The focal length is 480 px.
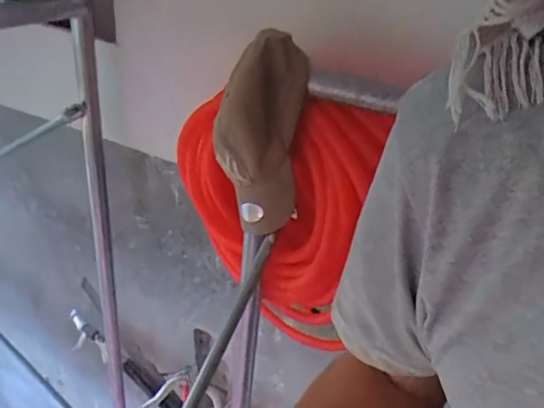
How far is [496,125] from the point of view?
21.1cm

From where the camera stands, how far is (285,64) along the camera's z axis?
0.686m

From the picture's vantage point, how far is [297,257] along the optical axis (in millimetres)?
834

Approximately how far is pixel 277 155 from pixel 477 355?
541mm

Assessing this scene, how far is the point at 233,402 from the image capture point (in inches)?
50.24

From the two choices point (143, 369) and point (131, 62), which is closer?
point (131, 62)

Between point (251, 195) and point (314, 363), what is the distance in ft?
4.379

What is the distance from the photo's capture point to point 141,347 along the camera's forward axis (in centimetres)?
214.4

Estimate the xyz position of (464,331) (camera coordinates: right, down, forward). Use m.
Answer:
(0.092, 0.061, 0.232)

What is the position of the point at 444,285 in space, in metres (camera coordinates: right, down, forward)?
(0.086, 0.040, 0.238)

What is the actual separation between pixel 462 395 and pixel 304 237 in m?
0.560

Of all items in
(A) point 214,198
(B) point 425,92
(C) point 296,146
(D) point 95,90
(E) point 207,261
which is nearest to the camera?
(B) point 425,92

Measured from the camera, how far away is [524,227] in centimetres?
20.2

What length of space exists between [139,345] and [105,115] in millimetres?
1469

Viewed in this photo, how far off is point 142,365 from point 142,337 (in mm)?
152

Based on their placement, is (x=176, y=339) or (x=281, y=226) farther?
(x=176, y=339)

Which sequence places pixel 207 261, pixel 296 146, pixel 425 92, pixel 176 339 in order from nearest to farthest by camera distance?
pixel 425 92 < pixel 296 146 < pixel 207 261 < pixel 176 339

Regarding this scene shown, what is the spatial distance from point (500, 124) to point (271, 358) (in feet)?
5.654

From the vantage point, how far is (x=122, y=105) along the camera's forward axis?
92.3cm

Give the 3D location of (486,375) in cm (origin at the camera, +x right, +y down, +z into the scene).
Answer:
(9.8, 7.9, 22.1)

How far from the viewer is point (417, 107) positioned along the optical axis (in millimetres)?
248

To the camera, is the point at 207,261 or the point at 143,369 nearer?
the point at 207,261

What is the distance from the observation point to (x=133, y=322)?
209.9cm
